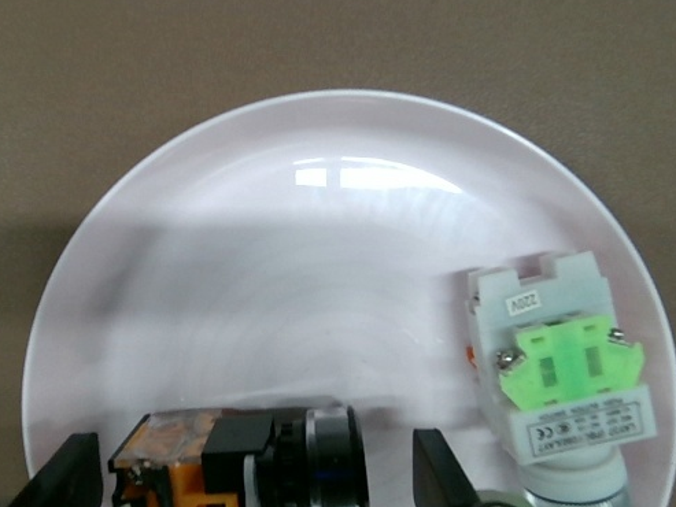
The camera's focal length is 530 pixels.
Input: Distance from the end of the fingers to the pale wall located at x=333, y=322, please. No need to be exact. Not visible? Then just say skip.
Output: skip
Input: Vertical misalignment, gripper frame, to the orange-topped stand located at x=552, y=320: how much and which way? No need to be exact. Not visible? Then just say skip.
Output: skip
Input: Give the pixel coordinates of a pink plate. Not visible? Then just say skip.
Output: x=302, y=245
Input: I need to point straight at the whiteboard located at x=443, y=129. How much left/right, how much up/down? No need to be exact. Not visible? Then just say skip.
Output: skip
